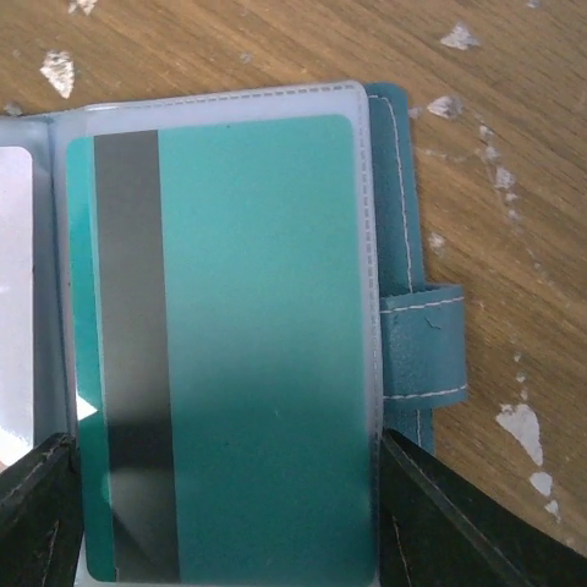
- Does moving the dull-blue card holder located at (423, 318) to the image centre require increasing its x-coordinate?
= no
- Which half, bottom or top, does the dull-blue card holder located at (423, 318) occupy after the frame is given a three-quarter turn anticlockwise?
= bottom
